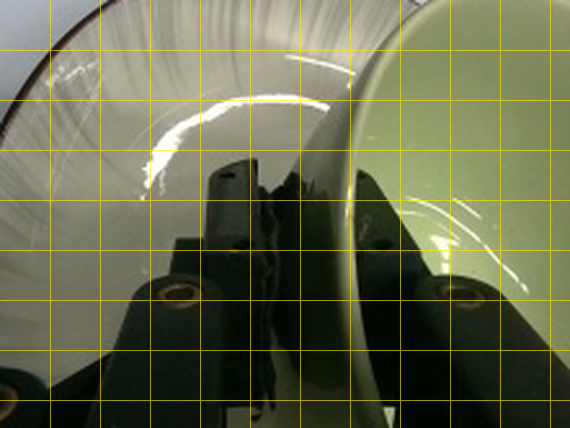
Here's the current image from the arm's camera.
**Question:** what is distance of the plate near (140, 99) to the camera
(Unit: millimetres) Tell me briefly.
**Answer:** Looks like 133 mm.

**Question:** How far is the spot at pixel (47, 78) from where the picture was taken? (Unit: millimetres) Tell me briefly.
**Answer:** Looks like 106 mm.

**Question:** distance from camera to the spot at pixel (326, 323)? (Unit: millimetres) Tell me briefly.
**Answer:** Estimated at 79 mm.

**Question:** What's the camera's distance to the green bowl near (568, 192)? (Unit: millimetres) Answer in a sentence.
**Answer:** Its depth is about 181 mm.

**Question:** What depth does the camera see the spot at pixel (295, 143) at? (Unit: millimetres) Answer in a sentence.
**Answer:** It's roughly 162 mm from the lens.

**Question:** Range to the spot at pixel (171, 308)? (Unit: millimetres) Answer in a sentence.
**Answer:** I'd say 69 mm.

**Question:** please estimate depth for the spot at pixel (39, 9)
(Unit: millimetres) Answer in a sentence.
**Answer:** The spot at pixel (39, 9) sits about 144 mm away.

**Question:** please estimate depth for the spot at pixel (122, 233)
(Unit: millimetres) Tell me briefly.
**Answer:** About 127 mm from the camera.

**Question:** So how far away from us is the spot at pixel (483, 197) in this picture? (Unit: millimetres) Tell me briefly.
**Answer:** Roughly 186 mm from the viewpoint.

